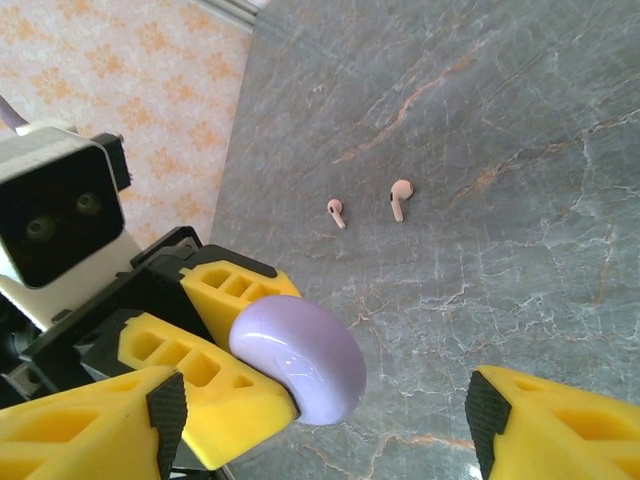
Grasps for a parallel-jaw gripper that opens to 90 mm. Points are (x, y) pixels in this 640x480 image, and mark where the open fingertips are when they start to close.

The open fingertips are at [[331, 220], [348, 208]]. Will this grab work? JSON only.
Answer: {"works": true}

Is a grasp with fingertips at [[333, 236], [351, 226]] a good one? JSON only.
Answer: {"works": false, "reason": "slips"}

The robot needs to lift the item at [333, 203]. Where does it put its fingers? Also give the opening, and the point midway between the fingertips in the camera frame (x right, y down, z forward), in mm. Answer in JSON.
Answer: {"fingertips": [[330, 221], [349, 207]], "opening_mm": 30, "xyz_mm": [15, -22, 383]}

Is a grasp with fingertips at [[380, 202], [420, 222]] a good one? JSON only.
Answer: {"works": true}

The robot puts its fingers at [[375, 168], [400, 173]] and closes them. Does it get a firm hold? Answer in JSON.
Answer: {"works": false, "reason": "misses"}

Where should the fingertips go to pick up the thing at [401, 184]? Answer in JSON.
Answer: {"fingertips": [[383, 185], [432, 201]]}

